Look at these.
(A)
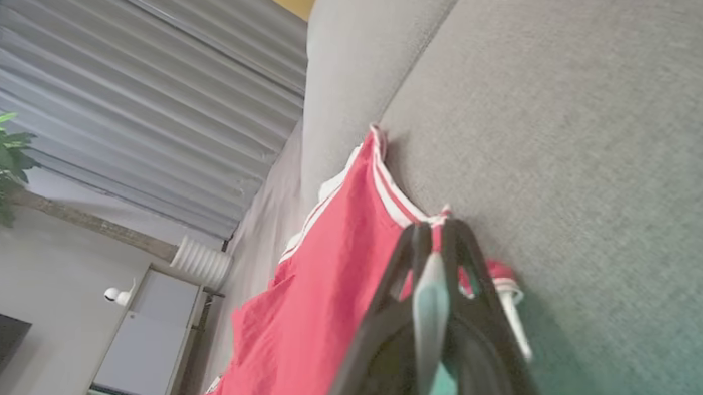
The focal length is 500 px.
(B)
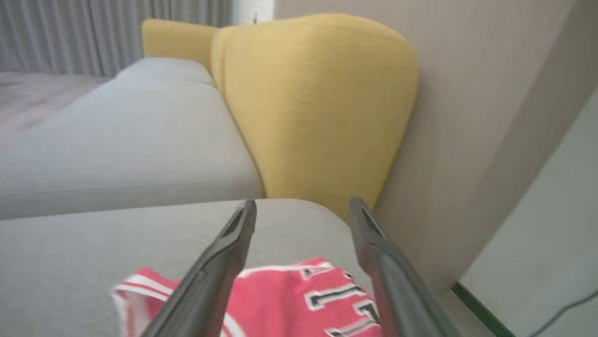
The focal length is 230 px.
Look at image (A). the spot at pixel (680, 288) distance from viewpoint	127 mm
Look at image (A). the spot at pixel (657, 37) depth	166 mm
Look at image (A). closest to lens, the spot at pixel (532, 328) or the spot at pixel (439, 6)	The spot at pixel (532, 328)
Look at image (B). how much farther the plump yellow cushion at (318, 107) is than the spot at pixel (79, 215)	116 mm
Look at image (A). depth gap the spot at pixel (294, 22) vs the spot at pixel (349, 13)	2499 mm
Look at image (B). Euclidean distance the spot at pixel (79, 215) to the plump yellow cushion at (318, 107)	405 mm
